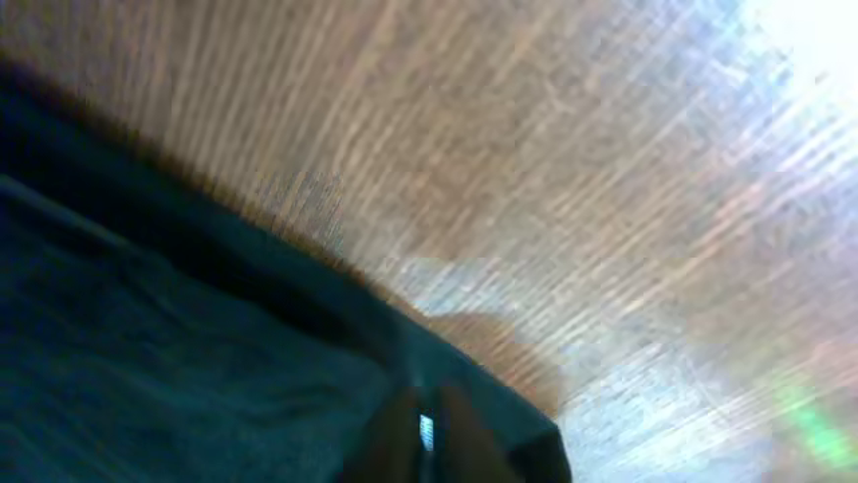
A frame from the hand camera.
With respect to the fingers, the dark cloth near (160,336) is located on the left.
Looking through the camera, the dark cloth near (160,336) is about 12.3cm away.
